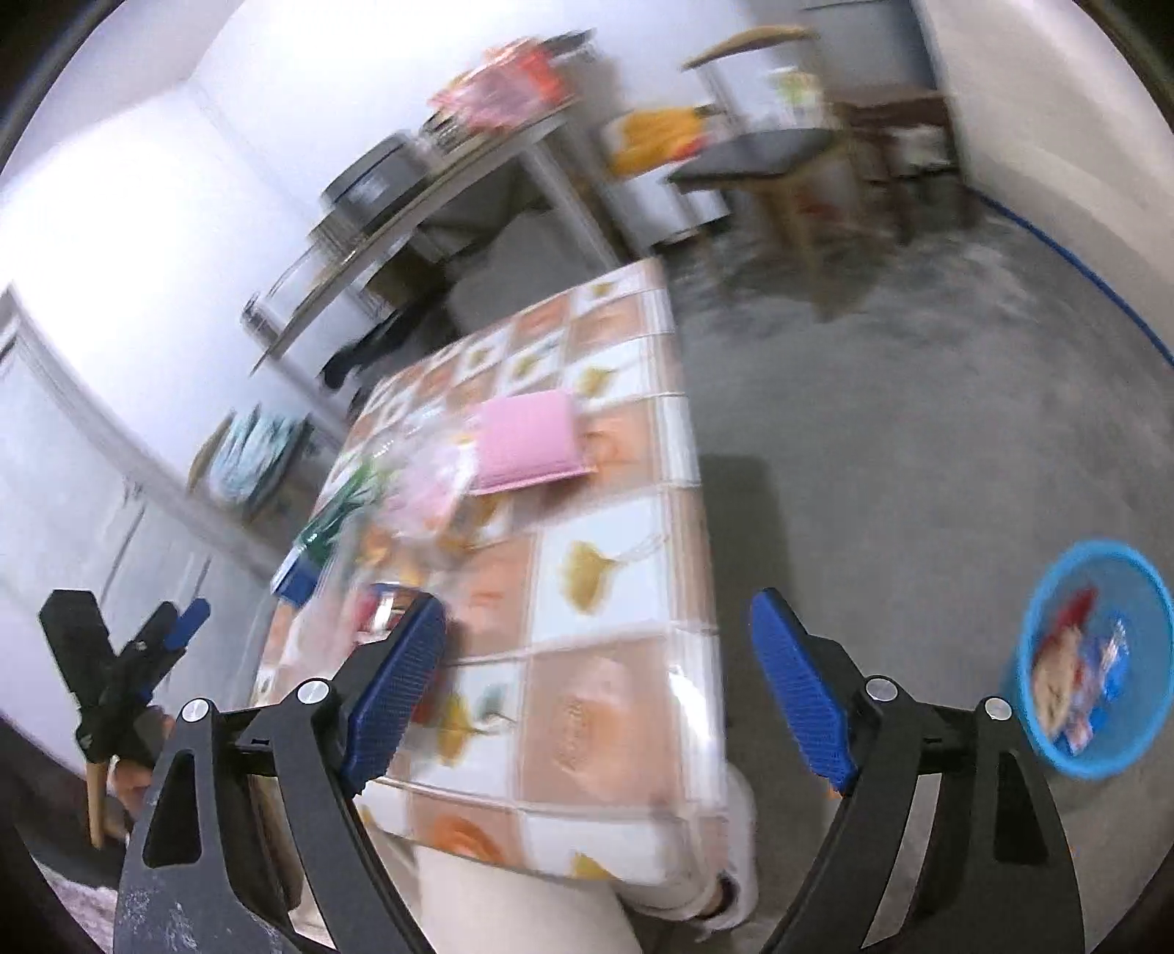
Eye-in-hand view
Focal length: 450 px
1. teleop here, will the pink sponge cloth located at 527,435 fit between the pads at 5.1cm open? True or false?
false
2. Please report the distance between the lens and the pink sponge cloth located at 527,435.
329mm
